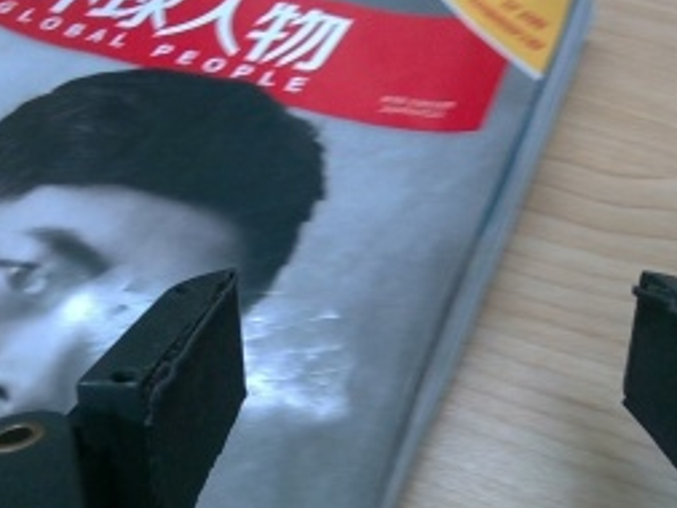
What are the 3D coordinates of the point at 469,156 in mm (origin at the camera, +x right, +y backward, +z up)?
(34, -146, 25)

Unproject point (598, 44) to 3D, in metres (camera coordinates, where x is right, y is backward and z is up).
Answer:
(0.080, -0.175, 0.065)

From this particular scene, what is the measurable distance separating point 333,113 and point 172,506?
4.61 inches

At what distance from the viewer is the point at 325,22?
7.29 inches

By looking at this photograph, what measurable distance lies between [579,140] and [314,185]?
0.239 feet

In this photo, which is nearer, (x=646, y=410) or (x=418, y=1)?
(x=646, y=410)

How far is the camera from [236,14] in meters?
0.19

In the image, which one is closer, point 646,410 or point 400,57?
point 646,410

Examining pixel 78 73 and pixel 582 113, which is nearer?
pixel 582 113

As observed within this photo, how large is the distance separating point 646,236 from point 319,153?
8.4 cm

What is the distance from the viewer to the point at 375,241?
135 millimetres

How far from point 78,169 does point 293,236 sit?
6.6cm

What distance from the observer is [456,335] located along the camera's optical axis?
12.5 centimetres

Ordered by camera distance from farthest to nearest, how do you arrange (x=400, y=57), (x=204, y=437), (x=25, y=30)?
(x=25, y=30) > (x=400, y=57) > (x=204, y=437)

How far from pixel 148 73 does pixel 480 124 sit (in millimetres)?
101

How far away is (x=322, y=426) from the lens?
4.44 inches

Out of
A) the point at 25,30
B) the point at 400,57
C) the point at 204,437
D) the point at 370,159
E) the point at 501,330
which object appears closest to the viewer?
the point at 204,437

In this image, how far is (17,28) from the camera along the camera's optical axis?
0.20 metres

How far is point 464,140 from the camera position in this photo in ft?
0.49

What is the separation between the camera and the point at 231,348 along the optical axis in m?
0.09

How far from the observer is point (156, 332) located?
2.92 inches

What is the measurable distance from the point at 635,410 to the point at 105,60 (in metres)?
0.18

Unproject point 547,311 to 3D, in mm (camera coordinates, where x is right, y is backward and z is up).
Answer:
(47, -128, -13)
